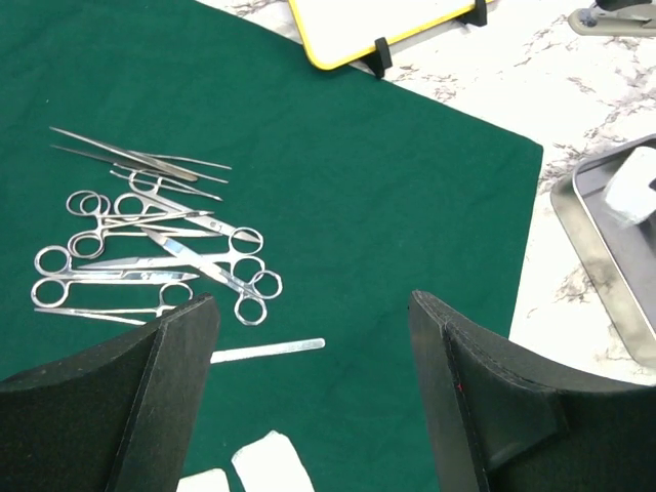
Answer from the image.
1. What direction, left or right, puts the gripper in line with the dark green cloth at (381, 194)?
Hmm, right.
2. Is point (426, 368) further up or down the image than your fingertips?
In the image, point (426, 368) appears further down.
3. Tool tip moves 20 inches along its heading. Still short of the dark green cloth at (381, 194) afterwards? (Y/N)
N
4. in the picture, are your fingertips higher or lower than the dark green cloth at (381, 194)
The fingertips are lower in the picture.
